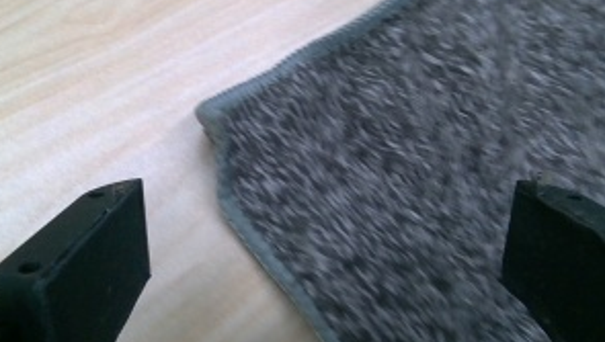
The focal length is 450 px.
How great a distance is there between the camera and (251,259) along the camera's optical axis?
0.125 meters

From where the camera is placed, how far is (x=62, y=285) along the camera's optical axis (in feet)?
0.208

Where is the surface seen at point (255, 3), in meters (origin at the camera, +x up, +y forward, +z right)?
(0.060, 0.160, -0.017)

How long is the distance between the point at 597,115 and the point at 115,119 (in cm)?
16.5

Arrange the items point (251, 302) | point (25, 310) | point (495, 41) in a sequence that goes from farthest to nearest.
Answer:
point (495, 41)
point (251, 302)
point (25, 310)

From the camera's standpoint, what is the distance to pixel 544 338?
128 mm

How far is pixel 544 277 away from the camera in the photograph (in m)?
0.086

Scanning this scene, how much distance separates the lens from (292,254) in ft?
0.418

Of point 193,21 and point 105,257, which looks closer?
point 105,257

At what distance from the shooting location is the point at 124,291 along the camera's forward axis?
0.083 m

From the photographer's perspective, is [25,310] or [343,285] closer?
[25,310]

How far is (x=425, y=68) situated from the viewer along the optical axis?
159 mm

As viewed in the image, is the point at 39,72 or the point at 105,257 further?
the point at 39,72

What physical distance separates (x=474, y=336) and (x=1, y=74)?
6.40 inches

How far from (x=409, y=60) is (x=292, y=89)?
4.4 centimetres

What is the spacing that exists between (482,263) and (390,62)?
73 millimetres

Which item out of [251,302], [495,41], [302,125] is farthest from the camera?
[495,41]

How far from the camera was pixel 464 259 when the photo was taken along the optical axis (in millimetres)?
134

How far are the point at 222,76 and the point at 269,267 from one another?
6.4 centimetres

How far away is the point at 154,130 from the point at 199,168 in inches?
0.75

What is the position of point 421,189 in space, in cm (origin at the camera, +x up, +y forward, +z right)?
(-0.6, 14.1, 3.7)

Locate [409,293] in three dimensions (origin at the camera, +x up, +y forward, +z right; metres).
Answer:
(-0.035, 0.128, 0.031)

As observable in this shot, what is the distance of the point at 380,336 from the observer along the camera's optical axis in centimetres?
12.2
